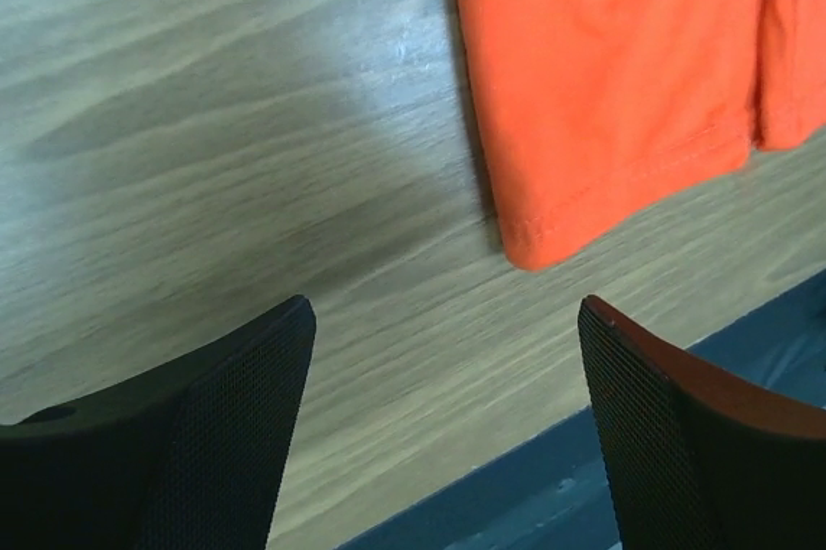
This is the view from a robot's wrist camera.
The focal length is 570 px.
Query: What's the left-right separation from the fingertips to the orange cloth near <633, 15>?
Options: 5.6 centimetres right | 5.6 centimetres left
Result: 5.6 centimetres right
Query: Would the gripper still be short of the orange cloth near <633, 15> after advancing 20 centimetres in the direction it points?
Options: No | Yes
Result: No
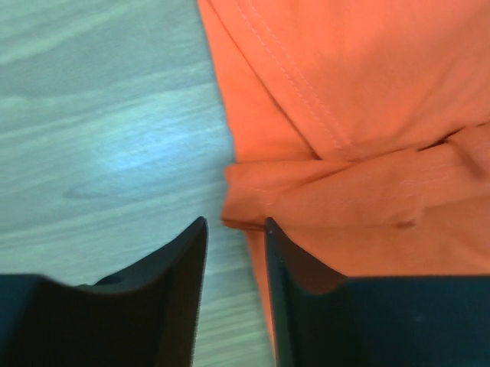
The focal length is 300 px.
Query: What's the left-right separation from the fingertips to the orange cloth near <356, 99>?
Options: 6.2 centimetres left | 6.2 centimetres right
Result: 6.2 centimetres right
Query: Would the gripper still be short of the orange cloth near <356, 99> after advancing 2 centimetres in the direction it points?
Options: Yes | No
Result: Yes
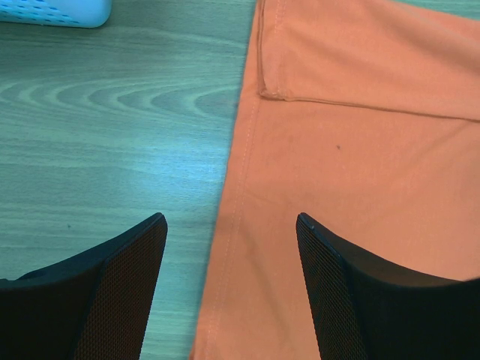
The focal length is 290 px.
Query: What's the left-right separation from the fingertips to the basket near <57, 13>?
Options: 12.2 centimetres right | 12.2 centimetres left
Result: 12.2 centimetres left
Query: Would the gripper still be short of the basket near <57, 13> after advancing 25 centimetres in the direction it points?
Options: Yes | No
Result: No
